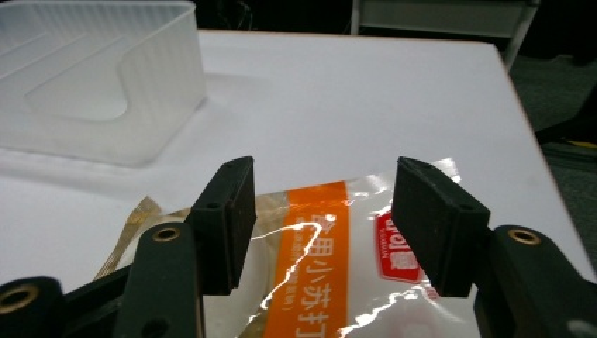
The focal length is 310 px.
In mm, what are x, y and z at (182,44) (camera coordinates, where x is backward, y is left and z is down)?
(-268, 102, -110)

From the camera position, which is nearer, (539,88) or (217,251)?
(217,251)

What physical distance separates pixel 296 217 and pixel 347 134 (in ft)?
0.418

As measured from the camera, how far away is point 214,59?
0.403 m

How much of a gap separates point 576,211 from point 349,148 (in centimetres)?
120.6

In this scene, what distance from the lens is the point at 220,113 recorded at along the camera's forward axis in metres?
0.311

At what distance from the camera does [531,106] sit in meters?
1.448

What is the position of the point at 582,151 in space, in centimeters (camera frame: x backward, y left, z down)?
(-123.3, -115.3, -7.0)

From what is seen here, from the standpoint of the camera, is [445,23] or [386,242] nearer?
[386,242]

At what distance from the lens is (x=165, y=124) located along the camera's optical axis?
10.52 inches

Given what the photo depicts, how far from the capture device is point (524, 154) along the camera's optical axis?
0.245 m

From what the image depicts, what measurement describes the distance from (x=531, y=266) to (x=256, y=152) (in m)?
0.224

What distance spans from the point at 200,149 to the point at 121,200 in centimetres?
7.4

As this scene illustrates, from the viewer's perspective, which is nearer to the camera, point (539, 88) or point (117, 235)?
point (117, 235)

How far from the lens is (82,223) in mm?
220

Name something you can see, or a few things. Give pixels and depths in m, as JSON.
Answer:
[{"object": "packet", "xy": [317, 275], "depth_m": 0.145}, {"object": "tub", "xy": [106, 90], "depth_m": 0.303}]

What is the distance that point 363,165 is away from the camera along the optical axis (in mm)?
246

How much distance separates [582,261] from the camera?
17.9 cm
